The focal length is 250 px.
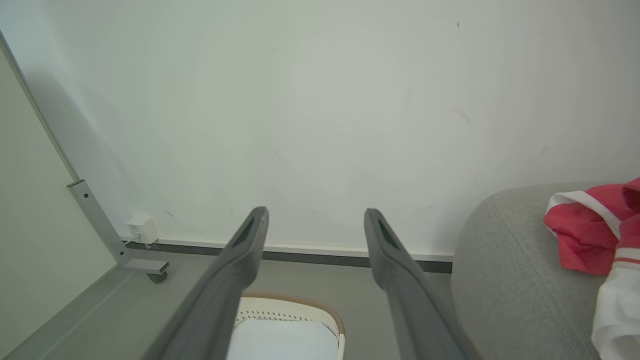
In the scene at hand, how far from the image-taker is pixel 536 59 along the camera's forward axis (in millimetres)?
408

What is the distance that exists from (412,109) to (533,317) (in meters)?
0.409

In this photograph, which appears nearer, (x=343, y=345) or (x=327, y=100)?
(x=343, y=345)

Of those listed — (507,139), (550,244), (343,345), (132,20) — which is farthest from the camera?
(132,20)

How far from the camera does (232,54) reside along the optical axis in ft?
1.772

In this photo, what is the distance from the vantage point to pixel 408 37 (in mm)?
444

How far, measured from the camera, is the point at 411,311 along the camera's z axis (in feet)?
0.215

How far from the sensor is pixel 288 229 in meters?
0.759

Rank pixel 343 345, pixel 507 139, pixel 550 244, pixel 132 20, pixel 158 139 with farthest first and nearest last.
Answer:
1. pixel 158 139
2. pixel 132 20
3. pixel 507 139
4. pixel 343 345
5. pixel 550 244

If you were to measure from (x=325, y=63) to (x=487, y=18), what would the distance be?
299 mm

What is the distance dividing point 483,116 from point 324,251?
533mm

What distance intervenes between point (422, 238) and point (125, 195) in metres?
1.028

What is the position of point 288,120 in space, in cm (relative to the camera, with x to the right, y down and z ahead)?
(-7.3, -19.1, 58.3)

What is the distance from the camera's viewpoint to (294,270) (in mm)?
796

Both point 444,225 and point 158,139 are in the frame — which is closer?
point 444,225

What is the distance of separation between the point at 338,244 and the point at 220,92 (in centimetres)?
52.4

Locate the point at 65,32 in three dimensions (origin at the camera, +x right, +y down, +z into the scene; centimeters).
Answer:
(-69.3, -45.9, 61.5)

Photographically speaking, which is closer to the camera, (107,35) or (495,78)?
(495,78)

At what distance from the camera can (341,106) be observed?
0.537 metres

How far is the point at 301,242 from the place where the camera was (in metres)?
0.774

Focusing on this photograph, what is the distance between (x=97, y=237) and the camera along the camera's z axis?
2.468 feet

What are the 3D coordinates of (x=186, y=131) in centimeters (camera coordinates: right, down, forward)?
(-36.9, -19.1, 67.3)

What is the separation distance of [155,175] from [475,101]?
35.84 inches
